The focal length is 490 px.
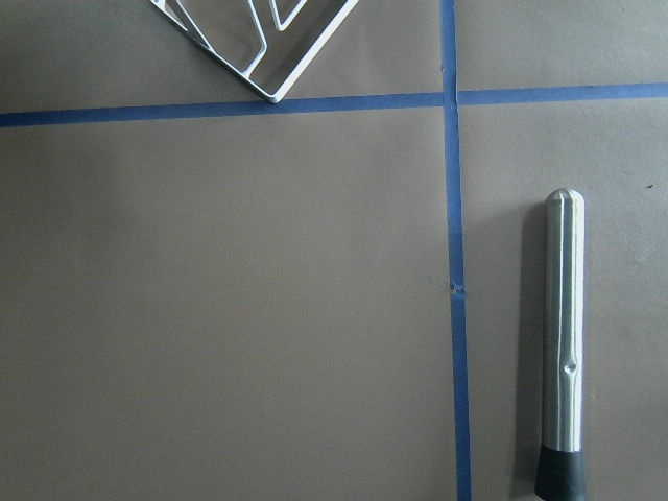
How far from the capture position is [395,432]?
0.34 metres

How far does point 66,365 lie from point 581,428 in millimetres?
370

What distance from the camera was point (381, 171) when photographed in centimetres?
34.3

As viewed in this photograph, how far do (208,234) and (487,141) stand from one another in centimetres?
20.8

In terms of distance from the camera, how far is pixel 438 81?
1.121ft

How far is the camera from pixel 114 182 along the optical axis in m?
0.35

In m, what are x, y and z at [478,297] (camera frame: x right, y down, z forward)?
(0.101, 0.031, 0.342)

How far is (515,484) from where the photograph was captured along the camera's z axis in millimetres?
342

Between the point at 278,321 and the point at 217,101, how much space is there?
16.2 centimetres

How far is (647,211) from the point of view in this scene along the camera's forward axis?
339mm

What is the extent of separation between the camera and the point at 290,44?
1.119 feet

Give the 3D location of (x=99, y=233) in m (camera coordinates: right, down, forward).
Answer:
(-0.168, -0.014, 0.347)

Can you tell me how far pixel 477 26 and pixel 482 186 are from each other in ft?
0.37

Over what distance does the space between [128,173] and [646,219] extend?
1.205 ft

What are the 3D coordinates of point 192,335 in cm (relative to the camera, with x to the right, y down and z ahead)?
(-10.1, 5.9, 34.7)

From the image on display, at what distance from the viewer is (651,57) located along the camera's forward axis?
33.8 centimetres

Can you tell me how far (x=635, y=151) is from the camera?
339 millimetres

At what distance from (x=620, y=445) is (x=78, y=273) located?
0.40 meters
